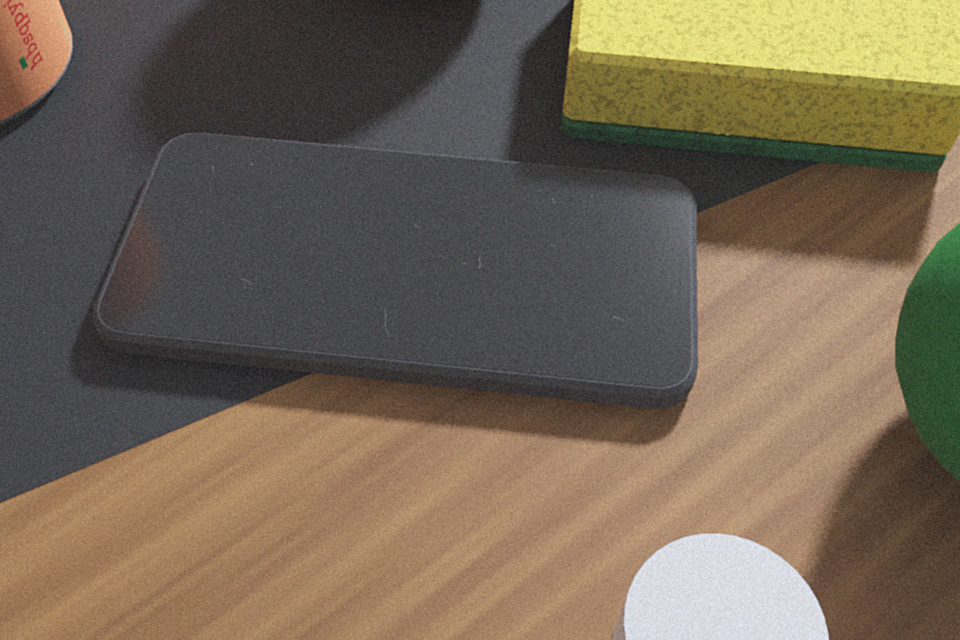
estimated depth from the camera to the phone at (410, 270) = 249mm
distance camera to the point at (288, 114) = 292mm
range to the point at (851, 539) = 219mm
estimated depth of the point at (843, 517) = 221mm
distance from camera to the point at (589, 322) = 241mm
